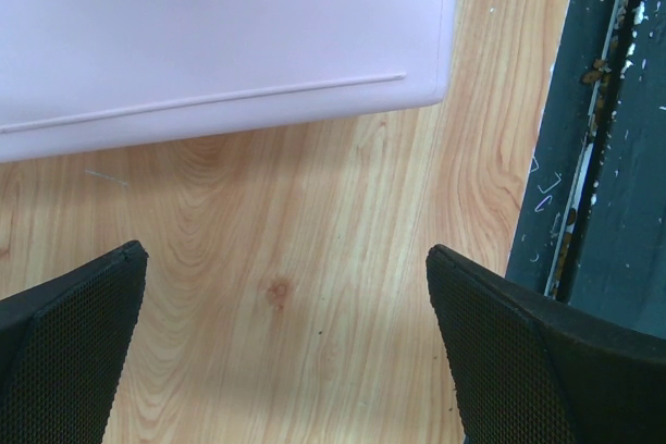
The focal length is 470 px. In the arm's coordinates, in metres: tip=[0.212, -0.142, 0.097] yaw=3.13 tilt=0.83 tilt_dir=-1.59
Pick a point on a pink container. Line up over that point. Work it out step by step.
Pink container: pixel (23, 42)
Going straight down, the gripper lands at: (285, 222)
Gap right in the picture ≈ -0.084 m
Gap up in the picture ≈ 0.065 m
Picture right, in the arm's axes = (cos(yaw), sin(yaw)) = (cos(3.13), sin(3.13)) = (-1.000, 0.012)
Picture up, in the arm's axes = (-sin(yaw), cos(yaw)) = (-0.012, -1.000)
Move = gap right × picture right + gap up × picture up = -0.084 × (-1.000, 0.012) + 0.065 × (-0.012, -1.000) = (0.083, -0.066) m
Target = tip + move = (0.212, -0.142) + (0.083, -0.066) = (0.295, -0.208) m
Distance to move = √(0.083² + (-0.066)²) = 0.106 m
Already lined up (within 0.02 m)? 0.106 ≥ 0.02, so no
